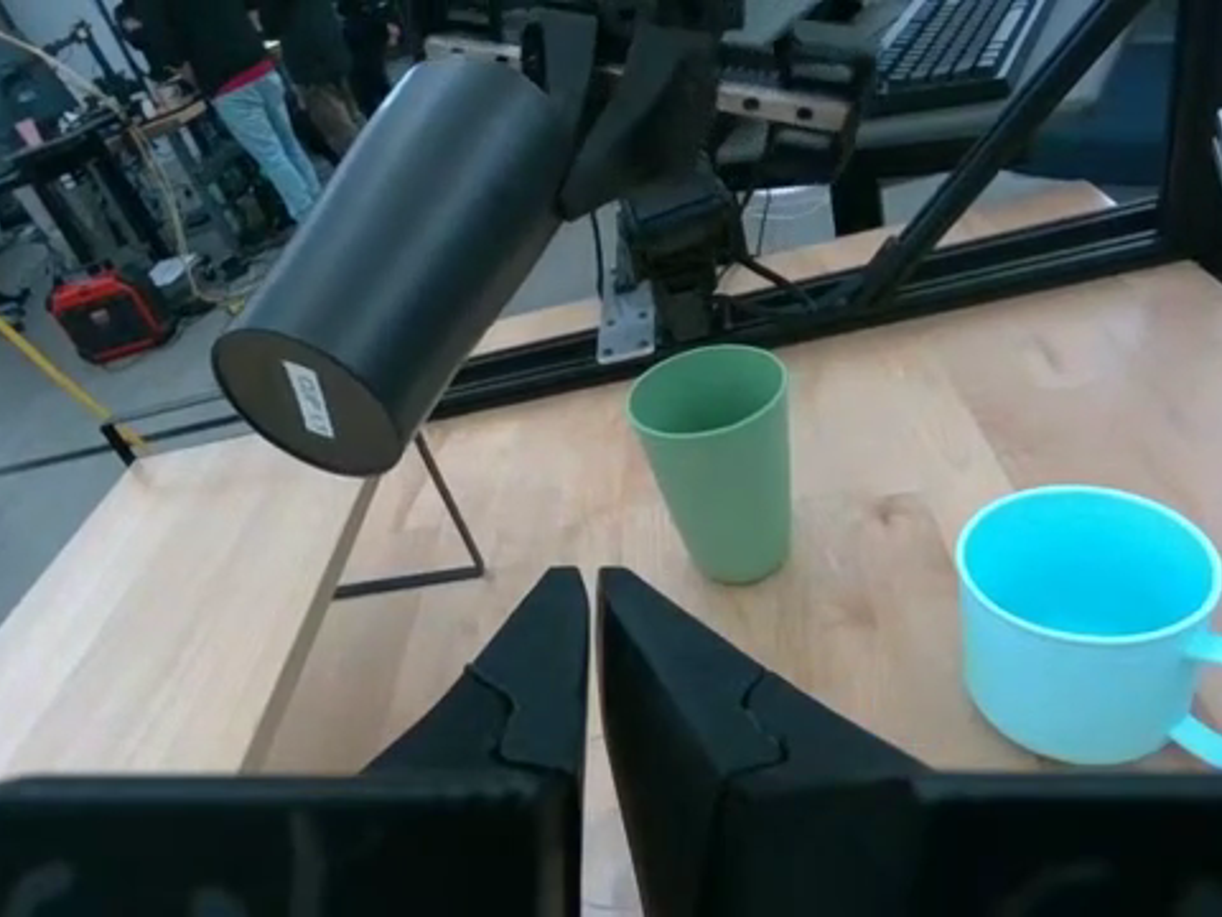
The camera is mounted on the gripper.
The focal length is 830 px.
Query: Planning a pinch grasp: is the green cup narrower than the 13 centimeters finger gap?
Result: Yes.
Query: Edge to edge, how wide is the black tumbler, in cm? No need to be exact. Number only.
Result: 6
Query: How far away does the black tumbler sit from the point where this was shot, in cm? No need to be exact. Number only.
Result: 24
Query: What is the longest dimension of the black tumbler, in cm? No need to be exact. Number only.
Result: 14
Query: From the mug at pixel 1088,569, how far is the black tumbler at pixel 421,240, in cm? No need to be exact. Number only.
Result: 32
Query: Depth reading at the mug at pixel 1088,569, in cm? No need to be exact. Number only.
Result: 35
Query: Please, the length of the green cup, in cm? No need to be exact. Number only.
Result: 14
